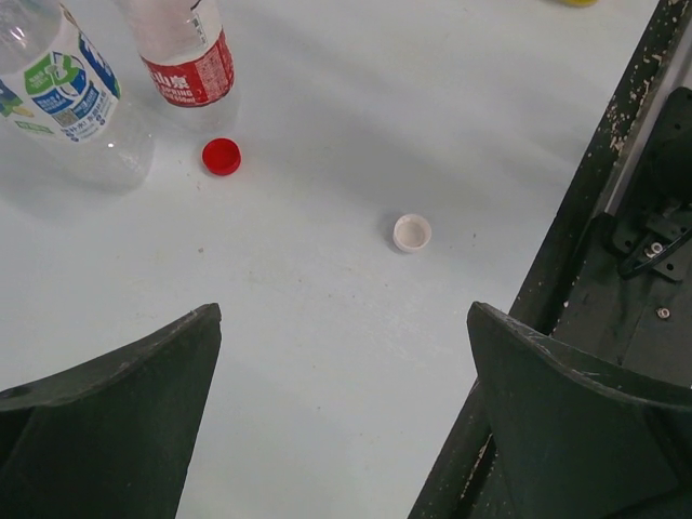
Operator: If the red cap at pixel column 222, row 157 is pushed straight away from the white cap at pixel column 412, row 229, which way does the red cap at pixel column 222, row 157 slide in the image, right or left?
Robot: left
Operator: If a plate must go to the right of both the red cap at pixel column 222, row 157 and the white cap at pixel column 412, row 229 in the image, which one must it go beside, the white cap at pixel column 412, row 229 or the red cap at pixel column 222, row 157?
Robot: the white cap
